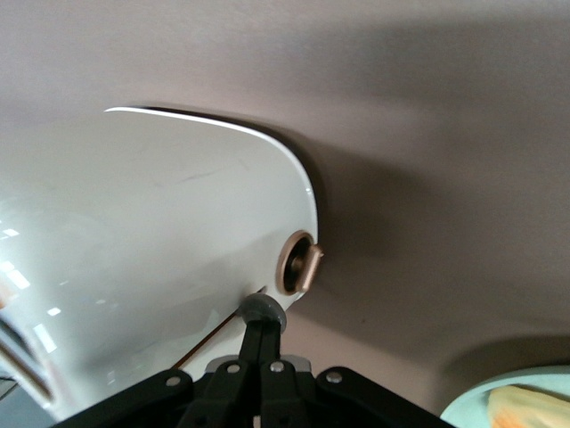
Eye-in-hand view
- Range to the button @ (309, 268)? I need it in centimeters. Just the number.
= 19.6
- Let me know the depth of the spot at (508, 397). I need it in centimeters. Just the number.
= 19.3
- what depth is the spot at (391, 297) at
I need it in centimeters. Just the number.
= 22.9
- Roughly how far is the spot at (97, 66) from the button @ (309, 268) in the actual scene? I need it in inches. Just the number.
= 10.4
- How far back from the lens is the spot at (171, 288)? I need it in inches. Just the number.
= 5.1
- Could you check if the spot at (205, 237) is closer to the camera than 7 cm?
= no
